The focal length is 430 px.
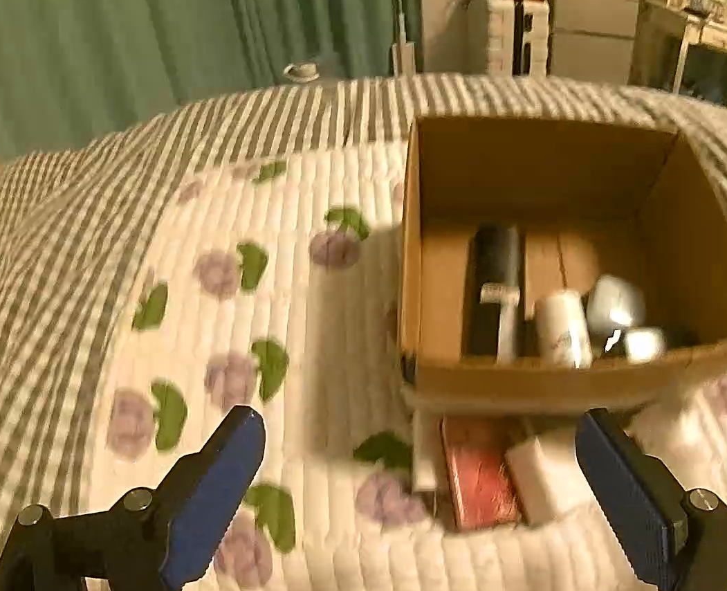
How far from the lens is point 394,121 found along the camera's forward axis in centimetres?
46.5

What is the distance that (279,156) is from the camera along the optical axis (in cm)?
44.3

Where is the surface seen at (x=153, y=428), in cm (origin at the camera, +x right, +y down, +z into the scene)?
(-14.0, 8.5, 24.6)

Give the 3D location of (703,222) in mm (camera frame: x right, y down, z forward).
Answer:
(240, -53, 229)

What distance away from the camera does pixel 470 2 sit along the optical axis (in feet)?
5.045

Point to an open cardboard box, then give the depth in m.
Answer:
(698, 208), 0.234 m

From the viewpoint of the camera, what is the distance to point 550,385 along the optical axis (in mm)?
195

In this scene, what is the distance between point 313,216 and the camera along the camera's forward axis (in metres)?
0.384

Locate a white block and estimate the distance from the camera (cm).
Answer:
[545,476], 21.1 cm

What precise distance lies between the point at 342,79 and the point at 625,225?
198.9cm

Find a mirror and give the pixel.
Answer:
(719, 23)

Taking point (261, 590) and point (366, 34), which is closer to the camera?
point (261, 590)

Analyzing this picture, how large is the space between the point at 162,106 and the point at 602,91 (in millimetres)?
1343

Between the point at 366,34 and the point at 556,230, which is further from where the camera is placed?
the point at 366,34

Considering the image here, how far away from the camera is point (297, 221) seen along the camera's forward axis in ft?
1.255

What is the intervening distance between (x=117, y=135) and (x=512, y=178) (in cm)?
62.0

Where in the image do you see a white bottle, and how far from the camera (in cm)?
[564, 330], 26.7 cm

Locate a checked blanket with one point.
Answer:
[21,208]

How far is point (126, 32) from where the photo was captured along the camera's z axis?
3.237 ft

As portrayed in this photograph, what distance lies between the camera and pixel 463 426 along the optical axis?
0.793 feet

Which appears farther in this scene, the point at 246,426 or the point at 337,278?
the point at 337,278

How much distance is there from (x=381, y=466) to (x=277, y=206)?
10.02 inches

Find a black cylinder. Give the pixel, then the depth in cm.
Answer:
[494, 277], 30.8 cm
